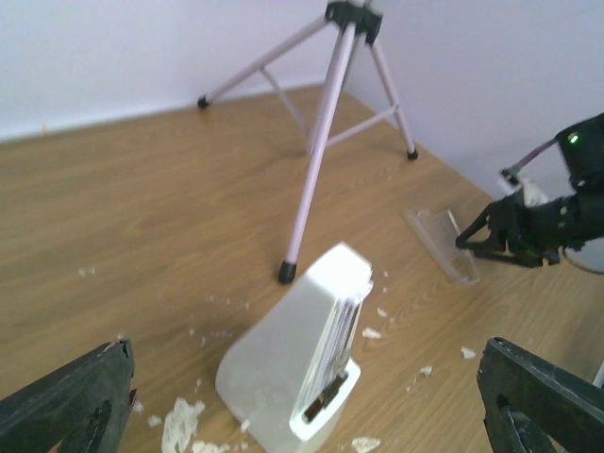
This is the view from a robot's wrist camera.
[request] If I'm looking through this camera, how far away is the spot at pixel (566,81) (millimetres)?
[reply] 574 mm
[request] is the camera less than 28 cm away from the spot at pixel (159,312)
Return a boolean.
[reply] False
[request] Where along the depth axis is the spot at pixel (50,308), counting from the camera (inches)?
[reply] 14.1 in
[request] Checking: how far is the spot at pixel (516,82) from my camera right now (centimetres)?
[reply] 62.5 cm
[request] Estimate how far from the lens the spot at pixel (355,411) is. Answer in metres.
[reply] 0.358 m
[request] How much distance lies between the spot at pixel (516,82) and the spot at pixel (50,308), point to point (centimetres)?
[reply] 74.4 cm
